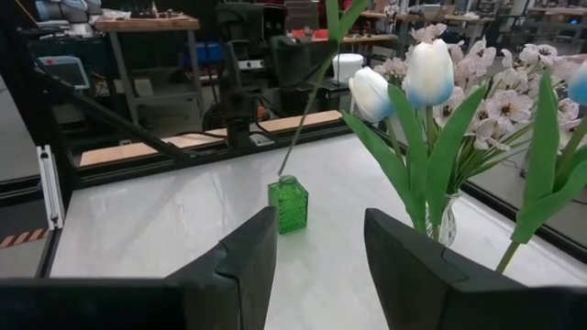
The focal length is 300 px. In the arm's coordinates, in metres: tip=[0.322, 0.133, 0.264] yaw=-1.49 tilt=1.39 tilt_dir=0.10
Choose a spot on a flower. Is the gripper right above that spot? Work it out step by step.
Flower: pixel (431, 72)
Going straight down, the gripper lands: below the picture
Offset right in the picture ≈ 0.084 m
Offset up in the picture ≈ 0.126 m
Picture right, in the arm's axes = (cos(yaw), sin(yaw)) = (cos(-1.49), sin(-1.49)) = (0.081, -0.997)
Picture up, in the arm's axes = (-sin(yaw), cos(yaw)) = (0.997, 0.081)
Move = offset right * picture right + offset up * picture up = 0.084 * (0.081, -0.997) + 0.126 * (0.997, 0.081) = (0.132, -0.074) m
Target = tip + move = (0.322, 0.133) + (0.132, -0.074) = (0.454, 0.059) m
Distance to move = sqrt(0.132^2 + (-0.074)^2) = 0.151 m
Lined up (within 0.02 m)? 0.151 >= 0.02, so no
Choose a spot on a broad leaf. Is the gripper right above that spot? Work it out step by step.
Broad leaf: pixel (441, 160)
Going straight down, the gripper lands: below the picture
Offset right in the picture ≈ 0.095 m
Offset up in the picture ≈ 0.105 m
Picture right, in the arm's axes = (cos(yaw), sin(yaw)) = (cos(-1.49), sin(-1.49)) = (0.081, -0.997)
Picture up, in the arm's axes = (-sin(yaw), cos(yaw)) = (0.997, 0.081)
Move = offset right * picture right + offset up * picture up = 0.095 * (0.081, -0.997) + 0.105 * (0.997, 0.081) = (0.112, -0.086) m
Target = tip + move = (0.322, 0.133) + (0.112, -0.086) = (0.434, 0.047) m
Distance to move = sqrt(0.112^2 + (-0.086)^2) = 0.141 m
Lined up (within 0.02 m)? 0.141 >= 0.02, so no
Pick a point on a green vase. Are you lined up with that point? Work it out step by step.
Green vase: pixel (288, 193)
Going straight down, the gripper lands: below the picture
Offset right in the picture ≈ -0.036 m
Offset up in the picture ≈ 0.298 m
Picture right, in the arm's axes = (cos(yaw), sin(yaw)) = (cos(-1.49), sin(-1.49)) = (0.081, -0.997)
Picture up, in the arm's axes = (-sin(yaw), cos(yaw)) = (0.997, 0.081)
Move = offset right * picture right + offset up * picture up = -0.036 * (0.081, -0.997) + 0.298 * (0.997, 0.081) = (0.294, 0.060) m
Target = tip + move = (0.322, 0.133) + (0.294, 0.060) = (0.616, 0.193) m
Distance to move = sqrt(0.294^2 + 0.060^2) = 0.300 m
Lined up (within 0.02 m)? 0.300 >= 0.02, so no
